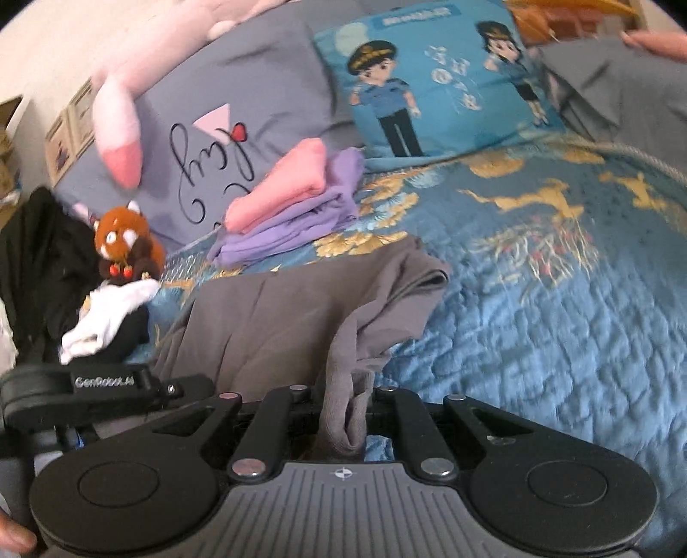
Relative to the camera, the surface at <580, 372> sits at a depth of 15.3 cm.
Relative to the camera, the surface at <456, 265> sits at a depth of 27.1 cm.
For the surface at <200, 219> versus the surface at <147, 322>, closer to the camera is the surface at <147, 322>.
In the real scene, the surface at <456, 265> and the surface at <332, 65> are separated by 50.8 cm, point to point.
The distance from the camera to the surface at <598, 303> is 17.6 cm.
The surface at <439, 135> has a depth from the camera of 44.7 cm.
